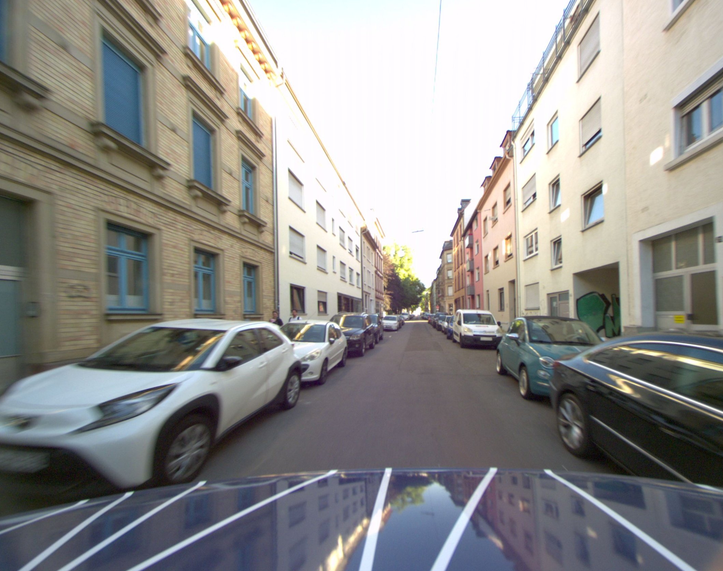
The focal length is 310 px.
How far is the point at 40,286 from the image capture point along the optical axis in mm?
5356

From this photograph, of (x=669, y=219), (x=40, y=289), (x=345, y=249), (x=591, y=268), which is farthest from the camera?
(x=345, y=249)

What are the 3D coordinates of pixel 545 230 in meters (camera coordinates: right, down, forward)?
(8.73, -2.56, 14.09)

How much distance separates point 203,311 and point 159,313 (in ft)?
6.59

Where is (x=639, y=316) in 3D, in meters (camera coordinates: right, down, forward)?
(7.68, 0.84, 7.83)

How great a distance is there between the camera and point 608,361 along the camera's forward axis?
2731 millimetres

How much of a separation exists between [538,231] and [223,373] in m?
16.2

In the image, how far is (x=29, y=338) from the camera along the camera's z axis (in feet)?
17.1

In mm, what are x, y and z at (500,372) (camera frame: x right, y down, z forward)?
(3517, 2172, 7313)

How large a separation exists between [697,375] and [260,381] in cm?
446

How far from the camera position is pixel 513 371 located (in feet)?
19.6

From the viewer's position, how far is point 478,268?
103ft

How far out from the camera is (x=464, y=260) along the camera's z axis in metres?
40.2

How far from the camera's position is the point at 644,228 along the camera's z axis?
7782 mm

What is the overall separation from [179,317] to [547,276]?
14.5 meters

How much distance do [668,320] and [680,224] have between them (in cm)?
249

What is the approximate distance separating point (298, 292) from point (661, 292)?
1548cm

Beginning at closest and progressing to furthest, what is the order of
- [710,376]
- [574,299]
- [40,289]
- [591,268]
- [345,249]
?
1. [710,376]
2. [40,289]
3. [591,268]
4. [574,299]
5. [345,249]

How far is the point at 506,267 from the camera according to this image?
20477mm

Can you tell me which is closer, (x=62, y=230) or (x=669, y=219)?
(x=62, y=230)

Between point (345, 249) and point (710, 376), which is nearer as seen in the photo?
point (710, 376)

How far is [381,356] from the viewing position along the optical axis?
11981 millimetres
